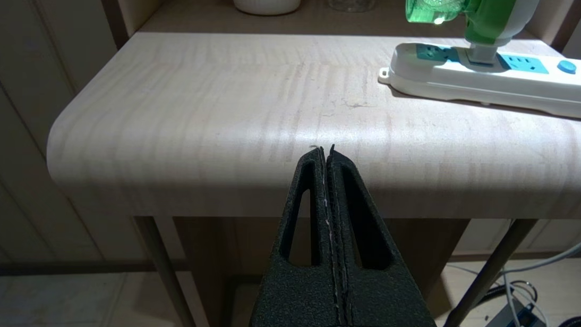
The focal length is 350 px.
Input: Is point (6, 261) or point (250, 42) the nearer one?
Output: Point (250, 42).
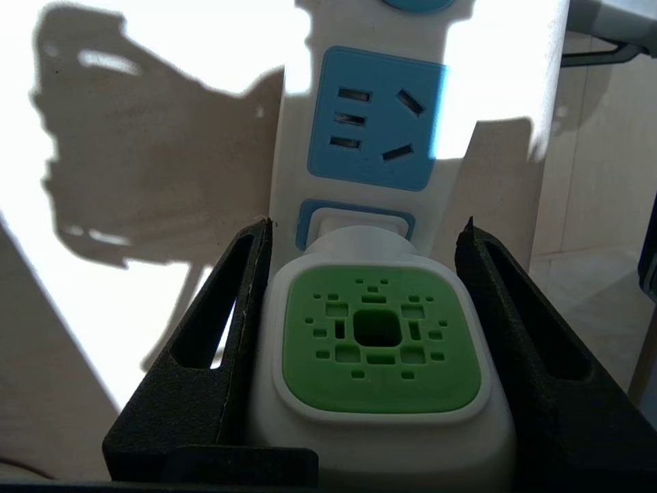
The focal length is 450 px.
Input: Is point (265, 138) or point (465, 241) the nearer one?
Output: Point (465, 241).
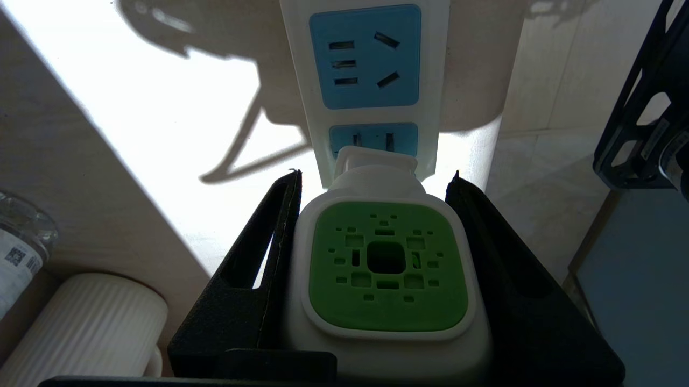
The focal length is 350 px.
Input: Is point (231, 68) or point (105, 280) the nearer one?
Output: Point (231, 68).
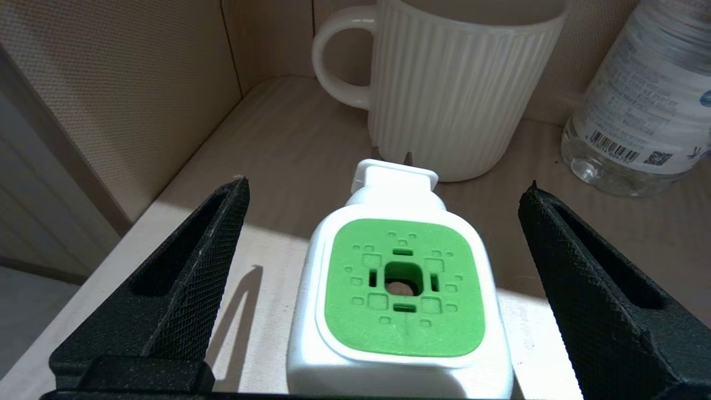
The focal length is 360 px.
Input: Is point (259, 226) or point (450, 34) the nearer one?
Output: Point (450, 34).
